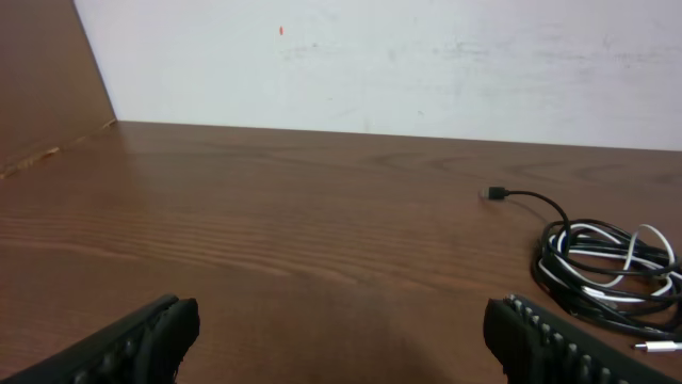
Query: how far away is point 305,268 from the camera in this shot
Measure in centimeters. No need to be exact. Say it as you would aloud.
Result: thirty-four centimetres
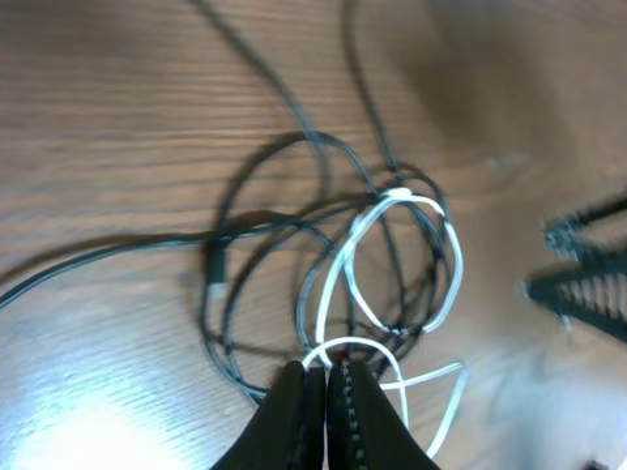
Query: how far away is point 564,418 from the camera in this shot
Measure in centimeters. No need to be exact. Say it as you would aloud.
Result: fifty-two centimetres
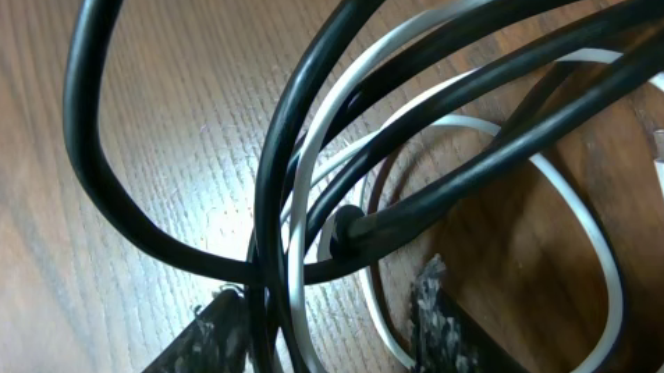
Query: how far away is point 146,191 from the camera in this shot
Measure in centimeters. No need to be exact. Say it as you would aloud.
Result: eighteen centimetres
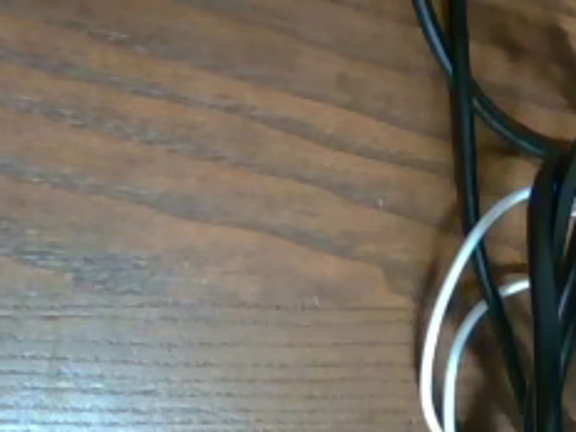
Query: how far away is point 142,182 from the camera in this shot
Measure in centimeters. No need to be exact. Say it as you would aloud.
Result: twenty centimetres
